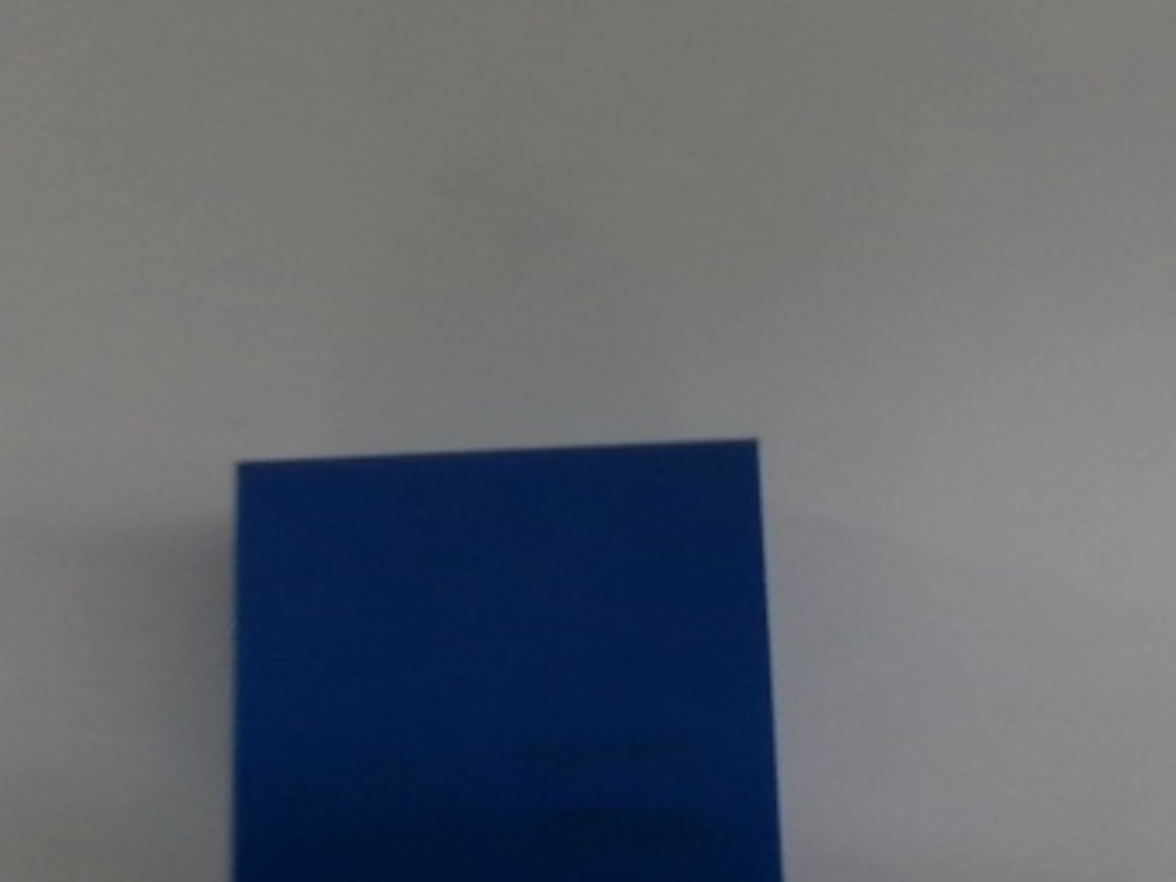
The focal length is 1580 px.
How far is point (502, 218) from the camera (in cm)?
19.6
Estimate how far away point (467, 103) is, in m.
0.20
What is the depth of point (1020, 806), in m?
0.18
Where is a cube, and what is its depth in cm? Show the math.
Location: (505, 712)
Opposite edges: (235, 734), (770, 711)
Span in pixels = sqrt((770 - 235)^2 + (734 - 711)^2) = 535 px
Actual span ≈ 4.8 cm
Distance from the camera = focal length * actual span / span in pixels = 1580 * 4.8 / 535 = 14.2 cm
